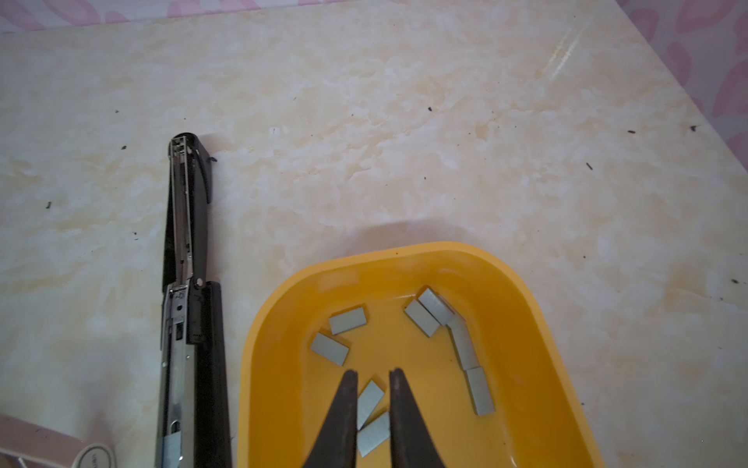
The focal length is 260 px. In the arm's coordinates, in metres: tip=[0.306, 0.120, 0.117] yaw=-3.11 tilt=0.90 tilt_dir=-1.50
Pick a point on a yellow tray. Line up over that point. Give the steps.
Yellow tray: pixel (536, 431)
Spot straight below the gripper: (376, 374)
Offset right in the image ≈ 0.094 m
Offset up in the image ≈ -0.029 m
Image right, in the arm's axes = (cos(yaw), sin(yaw)) = (cos(-3.11), sin(-3.11)) = (-1.000, -0.032)
Image up, in the arm's axes = (-sin(yaw), cos(yaw)) = (0.032, -1.000)
Move = offset right × image right + offset up × image up = 0.094 × (-1.000, -0.032) + (-0.029) × (0.032, -1.000) = (-0.095, 0.026) m
Goal = tip + move = (0.306, 0.120) + (-0.095, 0.026) = (0.211, 0.146) m
Length of the move = √((-0.095)² + 0.026²) = 0.098 m
Already lined up (within 0.02 m)? 0.098 ≥ 0.02, so no
